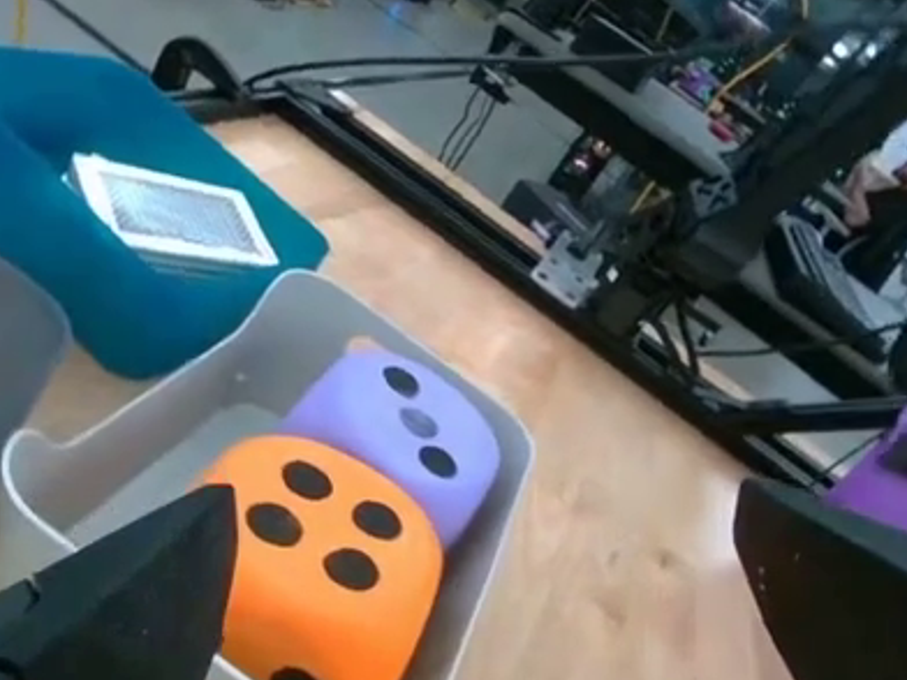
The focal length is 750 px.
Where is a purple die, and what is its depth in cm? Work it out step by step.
Position in the image: (385, 410)
Endpoints: (322, 376), (487, 491)
Apparent span = √((487 - 322)² + (491 - 376)²) = 201 px
Actual span ≈ 7.8 cm
Distance = focal length × actual span / apparent span = 750 × 7.8 / 201 = 29.1 cm
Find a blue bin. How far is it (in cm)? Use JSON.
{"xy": [28, 109], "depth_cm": 41.0}
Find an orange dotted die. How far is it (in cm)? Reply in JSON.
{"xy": [338, 574], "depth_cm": 21.3}
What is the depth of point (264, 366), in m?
0.36
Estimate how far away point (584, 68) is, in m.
1.01
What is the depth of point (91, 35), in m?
2.72
